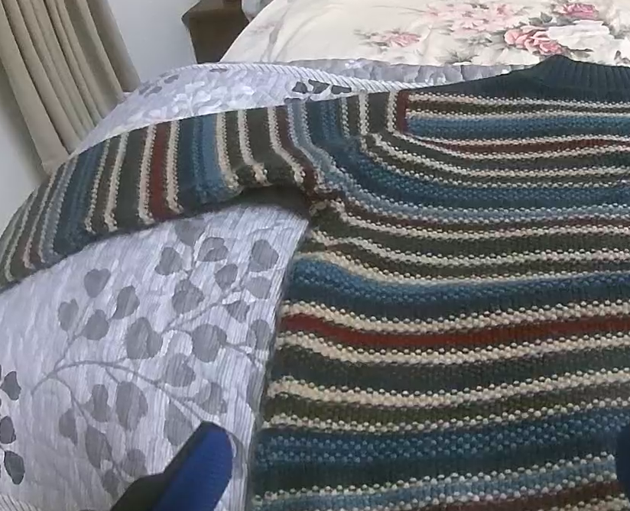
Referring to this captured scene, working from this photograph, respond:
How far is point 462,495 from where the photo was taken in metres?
0.205

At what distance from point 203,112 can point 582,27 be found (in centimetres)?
96.8

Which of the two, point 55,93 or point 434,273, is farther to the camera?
point 55,93

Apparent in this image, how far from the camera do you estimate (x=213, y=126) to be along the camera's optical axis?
42.6cm

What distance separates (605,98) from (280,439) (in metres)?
0.406

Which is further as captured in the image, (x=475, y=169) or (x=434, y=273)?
(x=475, y=169)

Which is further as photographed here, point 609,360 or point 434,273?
point 434,273

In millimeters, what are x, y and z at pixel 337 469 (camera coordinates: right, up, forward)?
(8, -111, 228)

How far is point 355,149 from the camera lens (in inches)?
13.91

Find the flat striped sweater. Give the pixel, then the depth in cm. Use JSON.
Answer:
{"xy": [575, 287], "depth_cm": 26.1}

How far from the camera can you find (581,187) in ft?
1.046

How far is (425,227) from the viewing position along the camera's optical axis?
1.099 feet

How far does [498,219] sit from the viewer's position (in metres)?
0.323

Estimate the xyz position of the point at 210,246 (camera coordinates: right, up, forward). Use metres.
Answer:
(-0.074, 0.007, 0.329)

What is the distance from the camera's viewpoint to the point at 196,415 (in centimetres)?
25.9

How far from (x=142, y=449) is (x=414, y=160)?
0.293 metres

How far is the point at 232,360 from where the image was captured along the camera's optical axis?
27.6 centimetres

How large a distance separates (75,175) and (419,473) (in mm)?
385
